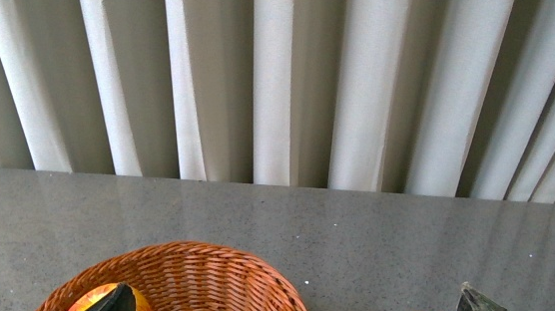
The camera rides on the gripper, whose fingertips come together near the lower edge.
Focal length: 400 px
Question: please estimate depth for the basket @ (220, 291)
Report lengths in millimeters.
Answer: About 407 mm from the camera.

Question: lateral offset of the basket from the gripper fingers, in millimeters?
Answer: Around 45 mm to the left.

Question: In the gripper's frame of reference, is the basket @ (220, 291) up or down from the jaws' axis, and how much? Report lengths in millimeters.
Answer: Go 202 mm down.

